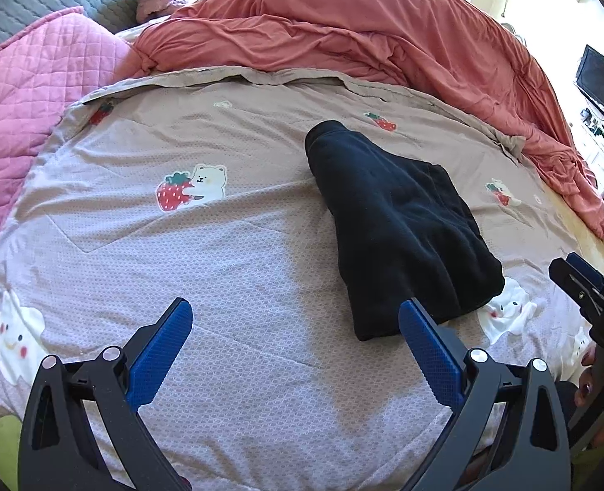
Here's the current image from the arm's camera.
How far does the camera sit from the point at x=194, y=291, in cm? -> 21.6
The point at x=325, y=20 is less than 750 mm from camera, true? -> Yes
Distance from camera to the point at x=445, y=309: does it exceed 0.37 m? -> No
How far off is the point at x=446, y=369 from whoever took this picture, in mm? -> 68
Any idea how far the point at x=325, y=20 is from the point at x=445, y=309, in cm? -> 66.7
